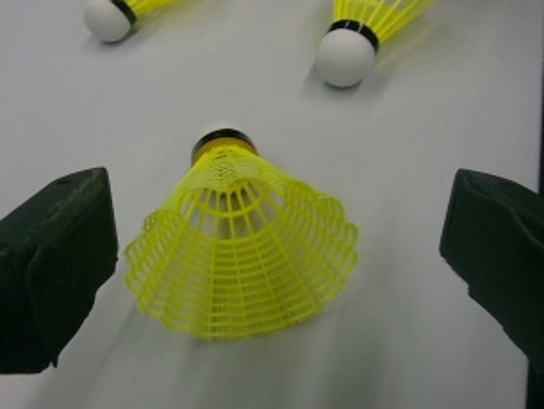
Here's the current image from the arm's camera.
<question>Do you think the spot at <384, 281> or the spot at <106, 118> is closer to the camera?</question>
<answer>The spot at <384, 281> is closest.</answer>
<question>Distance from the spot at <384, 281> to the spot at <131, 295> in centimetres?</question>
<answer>Close to 9 centimeters.</answer>
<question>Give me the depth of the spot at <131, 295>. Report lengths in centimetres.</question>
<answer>Around 15 centimeters.</answer>
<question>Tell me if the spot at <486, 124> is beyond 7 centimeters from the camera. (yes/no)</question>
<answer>Yes.</answer>
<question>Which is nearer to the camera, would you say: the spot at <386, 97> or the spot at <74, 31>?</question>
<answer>the spot at <386, 97></answer>
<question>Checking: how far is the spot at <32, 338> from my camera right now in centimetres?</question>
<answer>Roughly 6 centimeters from the viewpoint.</answer>
